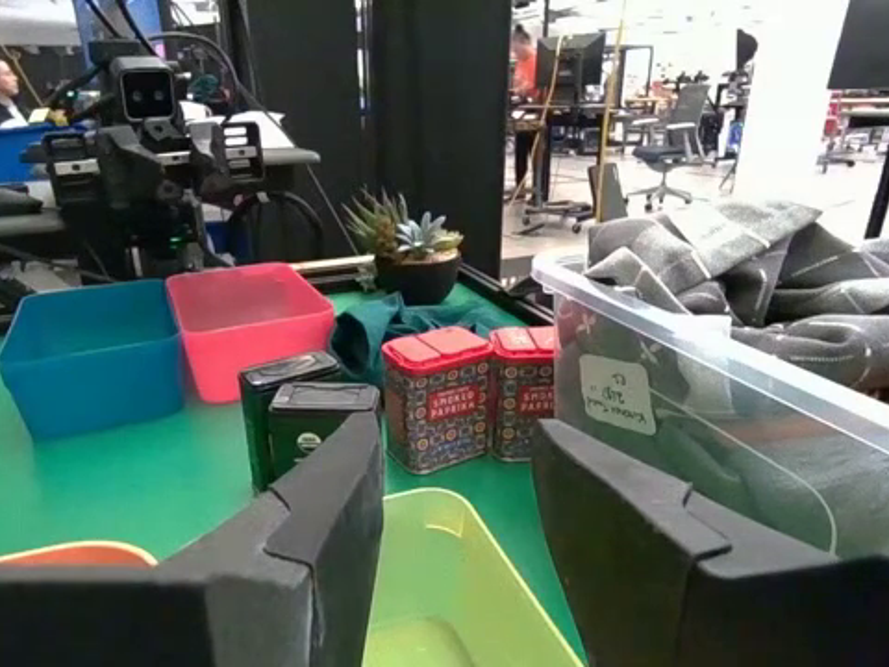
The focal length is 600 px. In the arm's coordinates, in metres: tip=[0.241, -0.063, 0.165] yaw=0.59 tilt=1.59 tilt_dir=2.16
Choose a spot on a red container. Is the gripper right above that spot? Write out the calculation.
Red container: pixel (439, 360)
Where the gripper would land: below the image
Offset right in the image ~ 0.010 m
Offset up in the image ~ 0.252 m
Image right, in the arm's axes = (cos(yaw), sin(yaw)) = (cos(0.59), sin(0.59)) = (0.831, 0.556)
Image up, in the arm's axes = (-sin(yaw), cos(yaw)) = (-0.556, 0.831)
Move = offset right * image right + offset up * image up = 0.010 * (0.831, 0.556) + 0.252 * (-0.556, 0.831) = (-0.132, 0.215) m
New position = tip + move = (0.241, -0.063) + (-0.132, 0.215) = (0.109, 0.152) m
Distance to move = sqrt((-0.132)**2 + 0.215**2) = 0.252 m
Lined up (within 0.02 m)? 0.252 >= 0.02, so no
